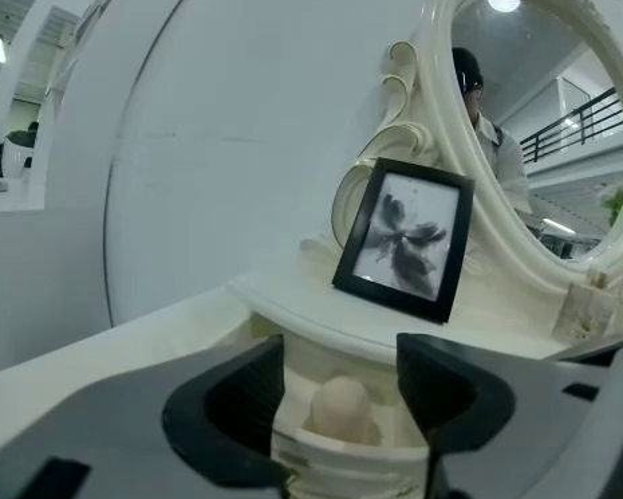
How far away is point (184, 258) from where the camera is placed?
1.420 feet

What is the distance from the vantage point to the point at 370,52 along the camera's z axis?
0.710 feet

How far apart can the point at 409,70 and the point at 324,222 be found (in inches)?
9.49

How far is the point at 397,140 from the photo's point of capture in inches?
8.19

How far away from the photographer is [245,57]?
0.317m

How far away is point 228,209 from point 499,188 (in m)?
0.420

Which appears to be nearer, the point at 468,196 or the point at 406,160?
the point at 468,196

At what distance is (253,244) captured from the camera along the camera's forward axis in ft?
1.147

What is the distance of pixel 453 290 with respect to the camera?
0.505 feet

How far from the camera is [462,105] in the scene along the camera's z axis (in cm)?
16.6

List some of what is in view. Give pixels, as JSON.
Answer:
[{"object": "small cream drawer", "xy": [347, 452]}]

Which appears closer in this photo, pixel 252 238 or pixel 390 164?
pixel 390 164

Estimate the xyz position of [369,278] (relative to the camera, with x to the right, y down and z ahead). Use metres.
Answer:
(0.054, 0.028, 0.185)

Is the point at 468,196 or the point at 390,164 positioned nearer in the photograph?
the point at 468,196

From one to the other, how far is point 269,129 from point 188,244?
0.297 meters

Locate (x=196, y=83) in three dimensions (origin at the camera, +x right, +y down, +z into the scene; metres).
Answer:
(-0.295, -0.389, 0.376)

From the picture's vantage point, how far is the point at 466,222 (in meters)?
0.162

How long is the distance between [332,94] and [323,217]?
0.196m
